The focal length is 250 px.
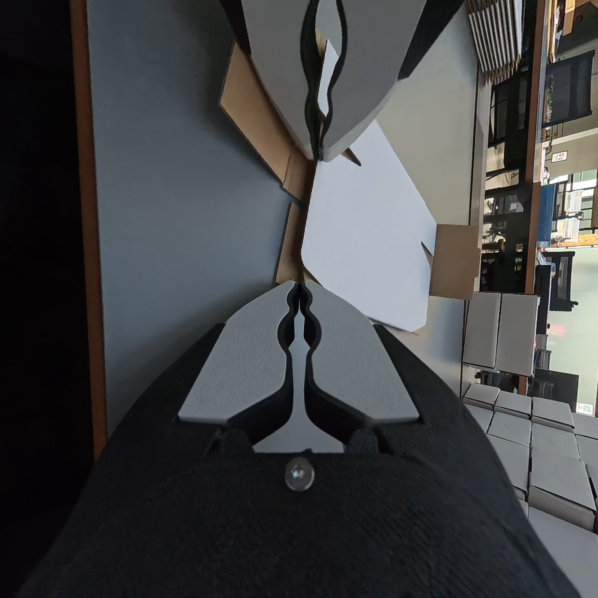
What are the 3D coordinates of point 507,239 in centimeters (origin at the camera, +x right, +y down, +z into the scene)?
(125.1, -35.7, 150.8)

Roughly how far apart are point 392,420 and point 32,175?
0.121 metres

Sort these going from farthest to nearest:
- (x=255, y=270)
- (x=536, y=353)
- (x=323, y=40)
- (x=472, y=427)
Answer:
(x=536, y=353) > (x=323, y=40) > (x=255, y=270) > (x=472, y=427)

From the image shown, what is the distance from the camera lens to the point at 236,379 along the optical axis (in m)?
0.074

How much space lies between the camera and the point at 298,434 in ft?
0.517

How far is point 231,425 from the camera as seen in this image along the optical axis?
63mm

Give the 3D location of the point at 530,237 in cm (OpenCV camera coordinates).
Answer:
(125.5, -33.3, 135.8)

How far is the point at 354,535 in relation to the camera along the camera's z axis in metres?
0.042

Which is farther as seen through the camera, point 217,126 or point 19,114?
point 217,126

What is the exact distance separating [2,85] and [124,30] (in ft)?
0.136

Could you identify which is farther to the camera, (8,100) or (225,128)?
(225,128)

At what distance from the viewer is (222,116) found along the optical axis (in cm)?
11.0

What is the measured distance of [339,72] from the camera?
9.5cm

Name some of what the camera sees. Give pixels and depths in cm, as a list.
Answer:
- grey-blue table [177,194]: 9.8 cm

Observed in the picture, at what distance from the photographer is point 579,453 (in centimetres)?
37.3

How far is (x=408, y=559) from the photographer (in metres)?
0.040

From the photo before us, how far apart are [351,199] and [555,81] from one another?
2980 mm

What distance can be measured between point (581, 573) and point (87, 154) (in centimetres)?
46.2
